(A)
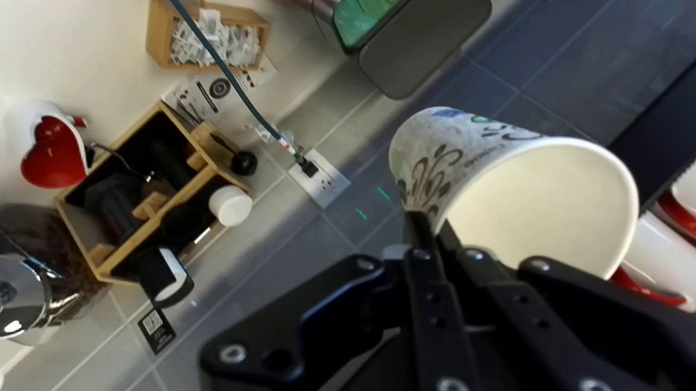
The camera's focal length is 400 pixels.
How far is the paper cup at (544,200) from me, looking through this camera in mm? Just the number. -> 200
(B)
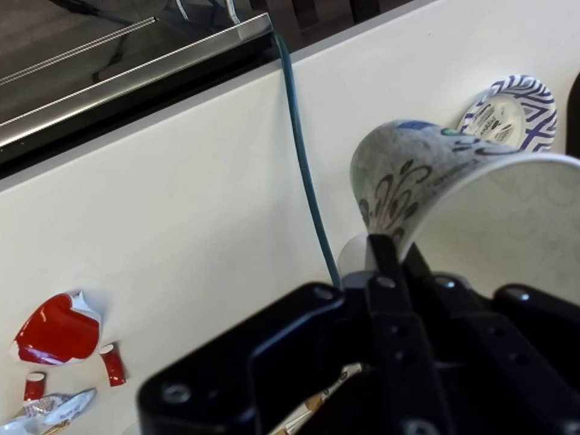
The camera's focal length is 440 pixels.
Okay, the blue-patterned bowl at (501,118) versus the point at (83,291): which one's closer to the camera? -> point at (83,291)
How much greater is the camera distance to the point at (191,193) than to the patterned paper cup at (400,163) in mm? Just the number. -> 280
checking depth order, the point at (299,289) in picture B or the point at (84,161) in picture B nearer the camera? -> point at (299,289) in picture B
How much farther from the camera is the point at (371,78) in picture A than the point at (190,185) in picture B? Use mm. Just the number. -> 264
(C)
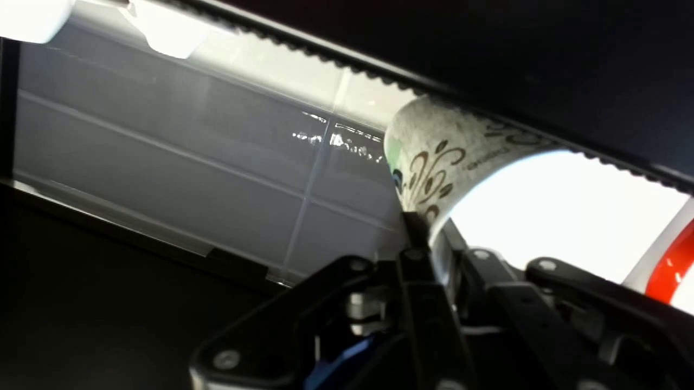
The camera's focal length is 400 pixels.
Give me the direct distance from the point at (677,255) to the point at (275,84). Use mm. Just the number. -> 385
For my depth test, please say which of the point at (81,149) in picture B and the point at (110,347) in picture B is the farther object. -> point at (110,347) in picture B
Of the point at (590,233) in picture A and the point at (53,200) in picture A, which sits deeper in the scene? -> point at (53,200) in picture A
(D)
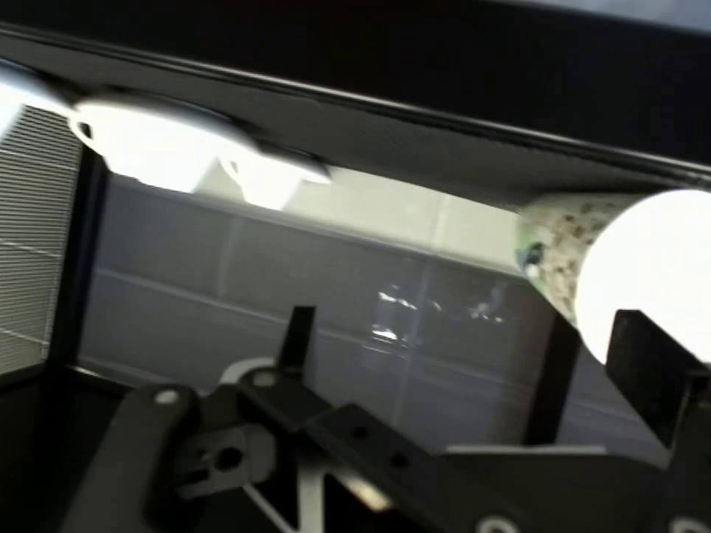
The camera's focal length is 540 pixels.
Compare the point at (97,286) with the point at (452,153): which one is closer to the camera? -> point at (452,153)
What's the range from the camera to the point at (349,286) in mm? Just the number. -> 566
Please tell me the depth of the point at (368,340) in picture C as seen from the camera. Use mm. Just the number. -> 124
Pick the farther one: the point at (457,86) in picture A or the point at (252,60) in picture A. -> point at (457,86) in picture A
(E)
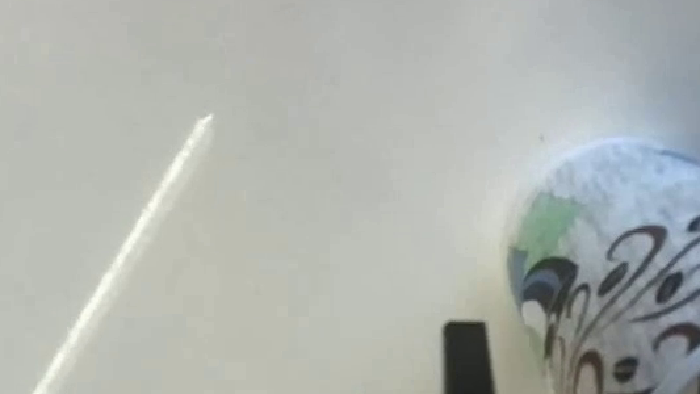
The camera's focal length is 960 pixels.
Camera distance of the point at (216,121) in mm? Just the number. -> 260
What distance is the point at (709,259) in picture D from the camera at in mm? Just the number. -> 226
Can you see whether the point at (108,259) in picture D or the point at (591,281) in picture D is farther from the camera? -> point at (108,259) in picture D
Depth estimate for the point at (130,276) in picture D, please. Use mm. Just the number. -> 608
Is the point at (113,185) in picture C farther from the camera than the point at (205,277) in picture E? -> Yes.
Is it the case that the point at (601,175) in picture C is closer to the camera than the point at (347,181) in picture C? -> Yes.
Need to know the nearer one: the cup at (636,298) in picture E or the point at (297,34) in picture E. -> cup at (636,298) in picture E
